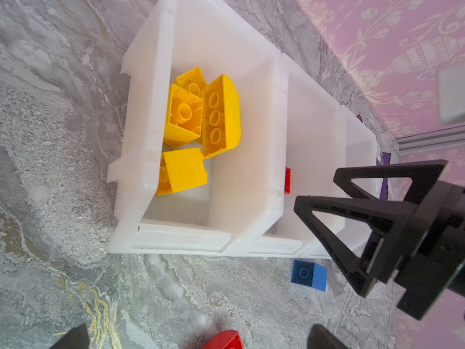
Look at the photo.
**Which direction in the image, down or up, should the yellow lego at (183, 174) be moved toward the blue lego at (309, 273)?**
Down.

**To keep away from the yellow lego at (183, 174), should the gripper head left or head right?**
Right.

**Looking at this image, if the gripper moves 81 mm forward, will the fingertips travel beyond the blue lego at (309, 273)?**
No.

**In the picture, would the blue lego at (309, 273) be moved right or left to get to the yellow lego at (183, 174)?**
Left.

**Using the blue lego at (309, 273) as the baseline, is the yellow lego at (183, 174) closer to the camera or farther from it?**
Closer.

